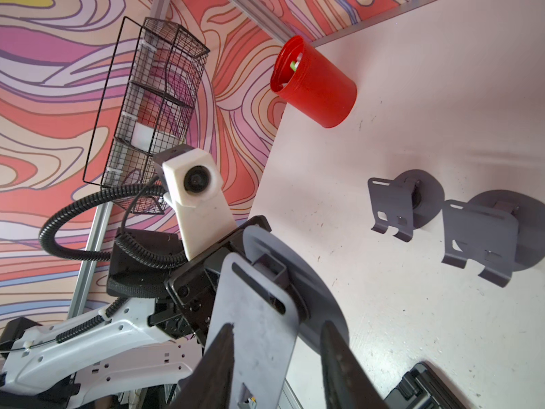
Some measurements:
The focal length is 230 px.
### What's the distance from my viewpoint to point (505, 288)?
Approx. 245 mm

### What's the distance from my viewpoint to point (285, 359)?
Approx. 107 mm

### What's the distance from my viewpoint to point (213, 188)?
Approx. 183 mm

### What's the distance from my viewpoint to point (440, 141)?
Approx. 332 mm

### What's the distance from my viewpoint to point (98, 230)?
Approx. 588 mm

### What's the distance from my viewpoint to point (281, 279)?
Approx. 117 mm

